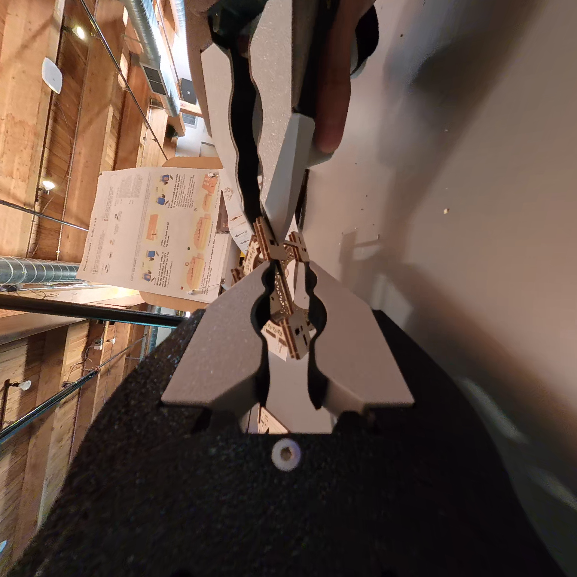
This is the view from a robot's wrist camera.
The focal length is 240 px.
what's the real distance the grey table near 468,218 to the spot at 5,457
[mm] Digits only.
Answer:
5652
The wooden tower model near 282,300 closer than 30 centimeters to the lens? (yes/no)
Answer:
yes
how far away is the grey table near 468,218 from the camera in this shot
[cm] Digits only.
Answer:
9.7
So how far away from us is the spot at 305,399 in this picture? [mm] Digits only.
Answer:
242
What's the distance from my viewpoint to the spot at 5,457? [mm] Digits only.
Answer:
3344
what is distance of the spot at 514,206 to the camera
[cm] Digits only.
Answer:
8.1
